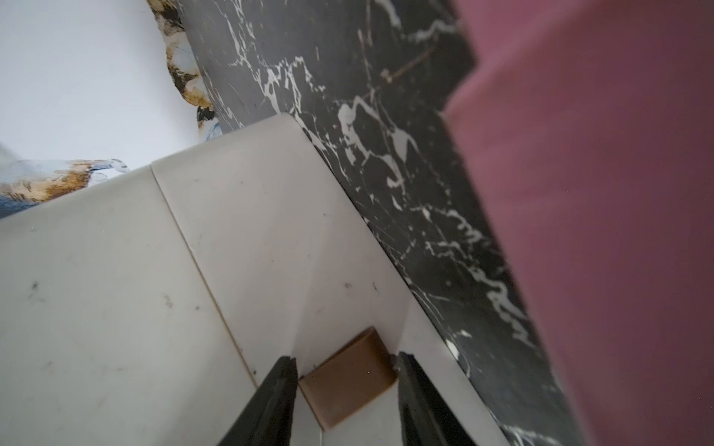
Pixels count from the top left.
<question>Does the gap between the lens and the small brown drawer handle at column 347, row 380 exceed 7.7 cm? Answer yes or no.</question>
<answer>Yes.</answer>
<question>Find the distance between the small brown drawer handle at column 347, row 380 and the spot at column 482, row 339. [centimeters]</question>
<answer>5.4 cm.</answer>
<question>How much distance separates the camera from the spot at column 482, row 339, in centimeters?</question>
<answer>9.3 cm.</answer>
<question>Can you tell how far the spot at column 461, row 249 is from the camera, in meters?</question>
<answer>0.082 m.</answer>
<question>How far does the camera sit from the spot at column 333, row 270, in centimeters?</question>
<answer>11.9 cm.</answer>
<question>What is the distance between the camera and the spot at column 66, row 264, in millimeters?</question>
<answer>99 mm.</answer>
